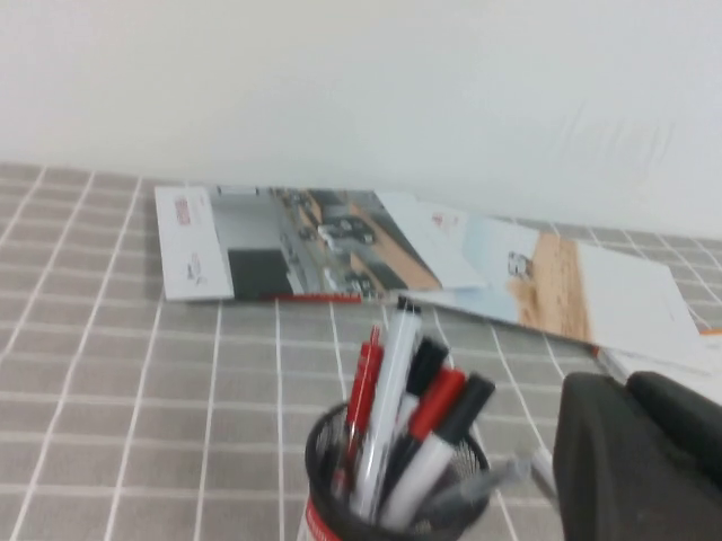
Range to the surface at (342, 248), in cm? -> about 65.1 centimeters
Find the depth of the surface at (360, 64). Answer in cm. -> about 70.5 centimeters
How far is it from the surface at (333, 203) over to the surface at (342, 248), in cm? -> about 10.0 centimeters
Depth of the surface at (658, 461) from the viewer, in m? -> about 0.082 meters
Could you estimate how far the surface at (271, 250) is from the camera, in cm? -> about 62.8 centimeters
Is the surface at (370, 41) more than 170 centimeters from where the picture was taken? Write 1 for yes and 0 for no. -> 0
